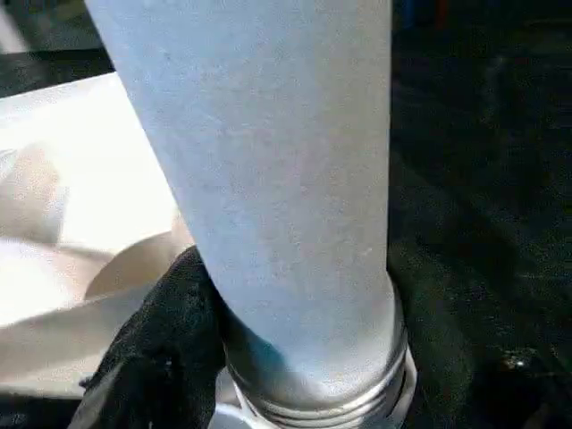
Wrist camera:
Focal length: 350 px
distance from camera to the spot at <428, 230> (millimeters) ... 241
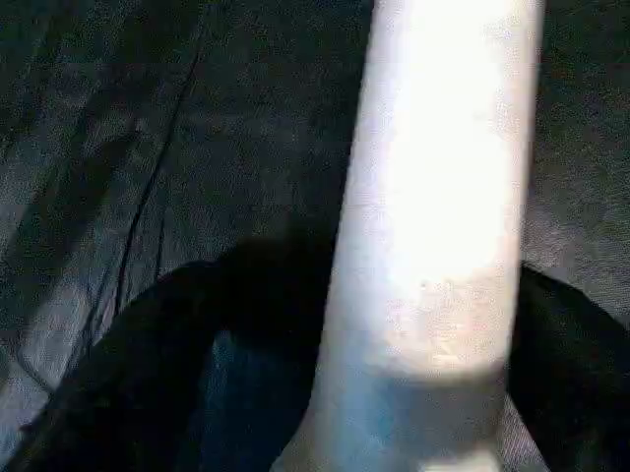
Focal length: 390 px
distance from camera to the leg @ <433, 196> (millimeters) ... 73
